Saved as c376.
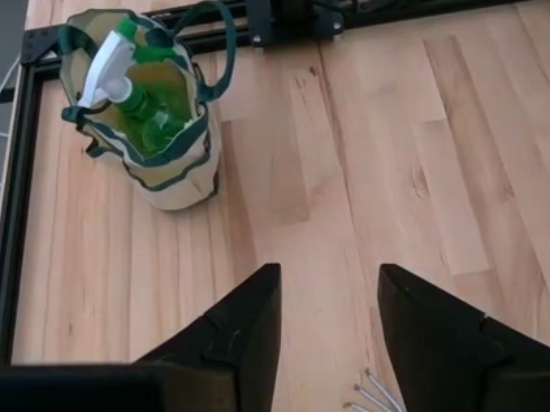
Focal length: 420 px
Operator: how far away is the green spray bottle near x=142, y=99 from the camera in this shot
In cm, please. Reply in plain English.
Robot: Roughly 41.7 cm from the viewpoint.
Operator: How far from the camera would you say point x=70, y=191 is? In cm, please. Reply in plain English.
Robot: Looks like 53.2 cm.
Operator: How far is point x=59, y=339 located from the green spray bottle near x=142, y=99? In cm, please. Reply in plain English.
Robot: Straight line: 27.4 cm.
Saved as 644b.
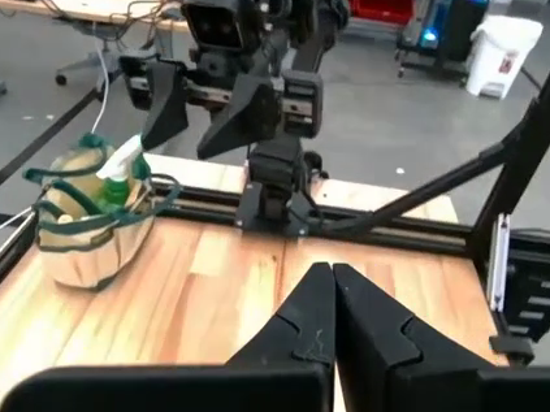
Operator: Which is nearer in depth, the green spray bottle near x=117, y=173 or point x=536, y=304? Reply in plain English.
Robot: It's the green spray bottle near x=117, y=173.
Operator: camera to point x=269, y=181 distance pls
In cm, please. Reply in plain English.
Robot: Point x=269, y=181 sits about 66.5 cm away.
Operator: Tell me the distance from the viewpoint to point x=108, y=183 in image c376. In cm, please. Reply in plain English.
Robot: Depth: 52.9 cm.
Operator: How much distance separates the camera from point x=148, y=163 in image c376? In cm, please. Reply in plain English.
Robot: Somewhere near 37.8 cm.
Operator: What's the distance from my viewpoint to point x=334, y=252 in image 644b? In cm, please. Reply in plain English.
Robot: The camera is 71.1 cm from point x=334, y=252 in image 644b.
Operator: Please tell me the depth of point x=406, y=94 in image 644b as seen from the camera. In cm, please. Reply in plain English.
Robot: It's 348.9 cm away.
